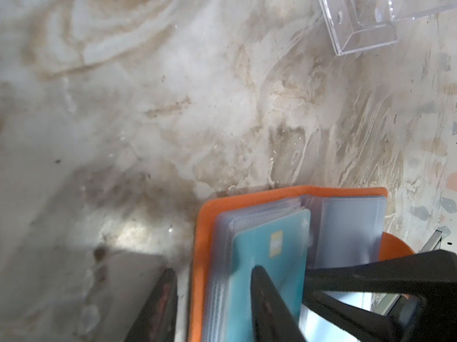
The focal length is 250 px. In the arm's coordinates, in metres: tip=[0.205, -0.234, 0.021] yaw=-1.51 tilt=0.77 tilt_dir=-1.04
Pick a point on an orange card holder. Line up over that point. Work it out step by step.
Orange card holder: at (200, 235)
Spot straight below the gripper: (195, 274)
Error right in the image: about 0.004 m
Error up in the image: about 0.014 m
Image right, in the arm's axes = (cos(yaw), sin(yaw)) = (cos(-1.51), sin(-1.51)) = (0.061, -0.998)
Image up, in the arm's axes = (-sin(yaw), cos(yaw)) = (0.998, 0.061)
Move = error right * image right + error up * image up = 0.004 * (0.061, -0.998) + 0.014 * (0.998, 0.061) = (0.014, -0.003) m
New position = tip + move = (0.205, -0.234) + (0.014, -0.003) = (0.219, -0.237) m
Length of the move = sqrt(0.014^2 + (-0.003)^2) = 0.014 m
Lined up before the move (within 0.02 m)? 0.014 < 0.02, so yes
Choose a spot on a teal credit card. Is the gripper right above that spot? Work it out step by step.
Teal credit card: at (268, 255)
Spot straight below the gripper: (195, 274)
Error right in the image: about 0.032 m
Error up in the image: about -0.001 m
Image right, in the arm's axes = (cos(yaw), sin(yaw)) = (cos(-1.51), sin(-1.51)) = (0.061, -0.998)
Image up, in the arm's axes = (-sin(yaw), cos(yaw)) = (0.998, 0.061)
Move = error right * image right + error up * image up = 0.032 * (0.061, -0.998) + (-0.001) * (0.998, 0.061) = (0.001, -0.032) m
New position = tip + move = (0.205, -0.234) + (0.001, -0.032) = (0.206, -0.266) m
Length of the move = sqrt(0.001^2 + (-0.032)^2) = 0.032 m
Lined up (within 0.02 m)? 0.032 >= 0.02, so no
